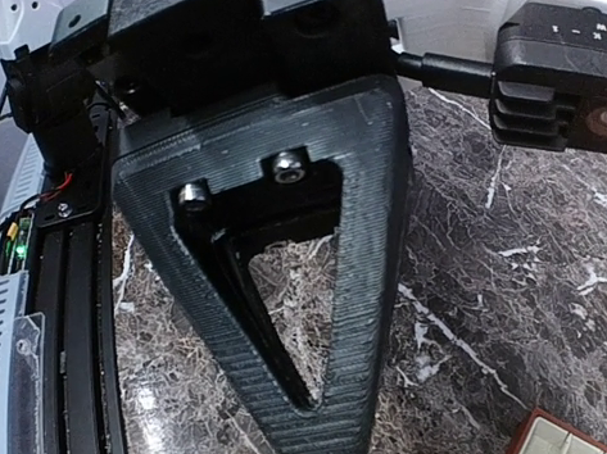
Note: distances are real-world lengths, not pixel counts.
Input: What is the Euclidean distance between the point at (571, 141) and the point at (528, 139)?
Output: 0.5 inches
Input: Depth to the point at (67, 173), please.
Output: 15.8 inches
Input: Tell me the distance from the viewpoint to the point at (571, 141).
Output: 3.9 inches
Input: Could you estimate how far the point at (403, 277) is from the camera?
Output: 12.4 inches
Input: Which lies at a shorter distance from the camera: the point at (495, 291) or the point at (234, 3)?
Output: the point at (234, 3)
